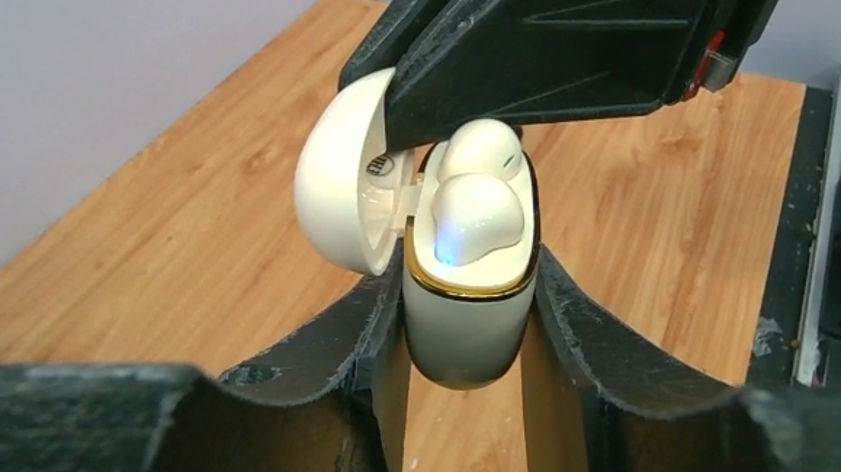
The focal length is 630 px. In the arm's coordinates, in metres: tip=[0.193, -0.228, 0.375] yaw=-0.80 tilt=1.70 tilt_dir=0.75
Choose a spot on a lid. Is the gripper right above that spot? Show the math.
Lid: pixel (343, 190)
Going straight down, the gripper lands at: (468, 253)
Gap right in the image ≈ -0.016 m
Gap up in the image ≈ -0.022 m (measured parallel to the ground, though from here the point appears above the landing spot)
Image right, in the arm's axes = (cos(yaw), sin(yaw)) = (cos(-0.80), sin(-0.80)) = (0.697, -0.717)
Image up, in the arm's axes = (-sin(yaw), cos(yaw)) = (0.717, 0.697)
Move = gap right × image right + gap up × image up = -0.016 × (0.697, -0.717) + (-0.022) × (0.717, 0.697) = (-0.027, -0.004) m
New position = tip + move = (0.193, -0.228) + (-0.027, -0.004) = (0.166, -0.232) m
Distance to move = √((-0.027)² + (-0.004)²) = 0.027 m
Lined up (within 0.02 m)? 0.027 ≥ 0.02, so no
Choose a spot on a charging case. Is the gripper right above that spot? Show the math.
Charging case: pixel (464, 334)
Going straight down, the gripper lands at: (468, 253)
Gap right in the image ≈ 0.003 m
Gap up in the image ≈ -0.042 m
Image right, in the arm's axes = (cos(yaw), sin(yaw)) = (cos(-0.80), sin(-0.80)) = (0.697, -0.717)
Image up, in the arm's axes = (-sin(yaw), cos(yaw)) = (0.717, 0.697)
Move = gap right × image right + gap up × image up = 0.003 × (0.697, -0.717) + (-0.042) × (0.717, 0.697) = (-0.028, -0.031) m
New position = tip + move = (0.193, -0.228) + (-0.028, -0.031) = (0.165, -0.259) m
Distance to move = √((-0.028)² + (-0.031)²) = 0.042 m
Lined up (within 0.02 m)? 0.042 ≥ 0.02, so no
